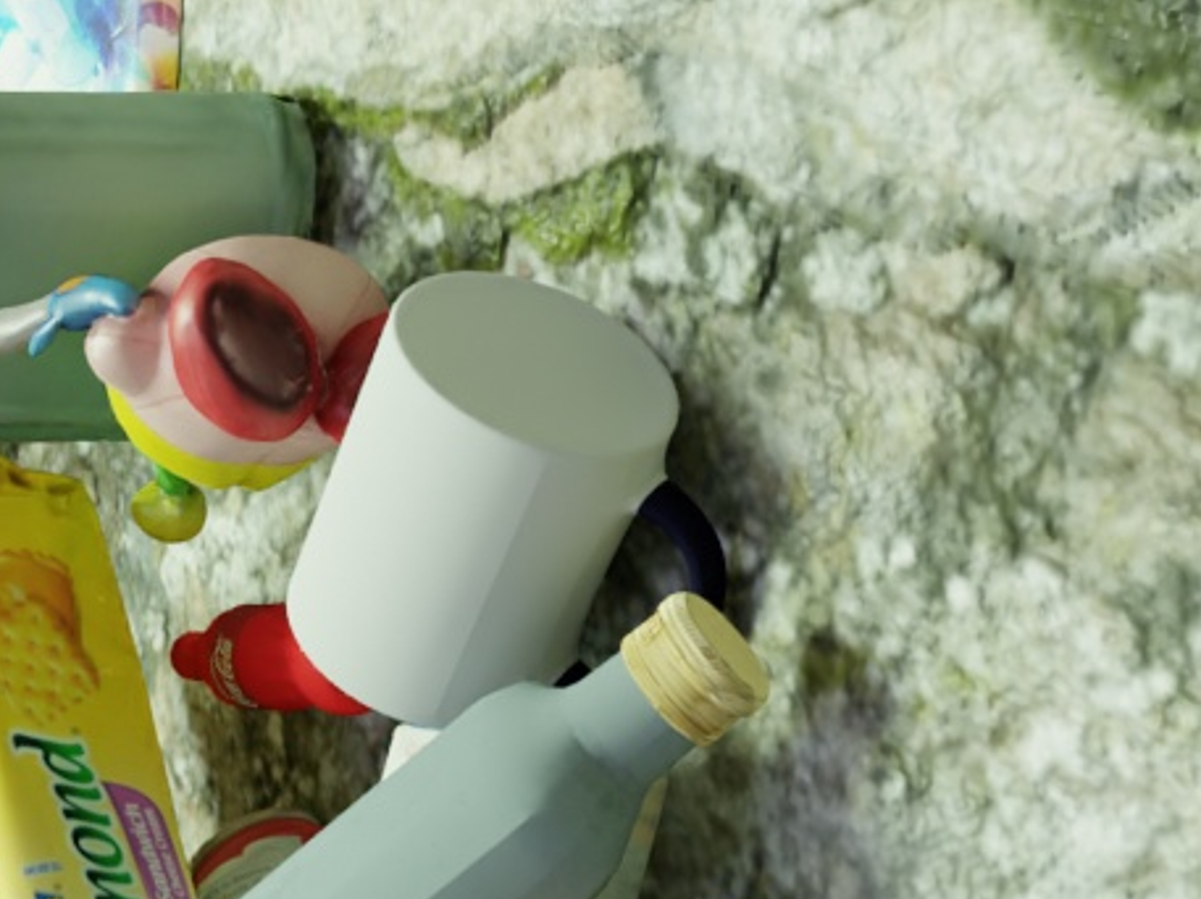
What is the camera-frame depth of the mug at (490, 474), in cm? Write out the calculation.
Opposite edges: (576, 295), (412, 727)
True size parallel to the image plane ≈ 12.3 cm
Apparent size = √((576 - 412)² + (727 - 295)²) = 462 px
Focal length ≈ 2410 px
Distance from the camera = focal length × true size / apparent size = 2410 × 12.3 / 462 = 64.2 cm
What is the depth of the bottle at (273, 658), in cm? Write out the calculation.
Opposite edges: (171, 647), (372, 711)
True size parallel to the image plane ≈ 7.0 cm
Apparent size = √((372 - 171)² + (711 - 647)²) = 211 px
Distance from the camera = focal length × true size / apparent size = 2410 × 7.0 / 211 = 80.0 cm
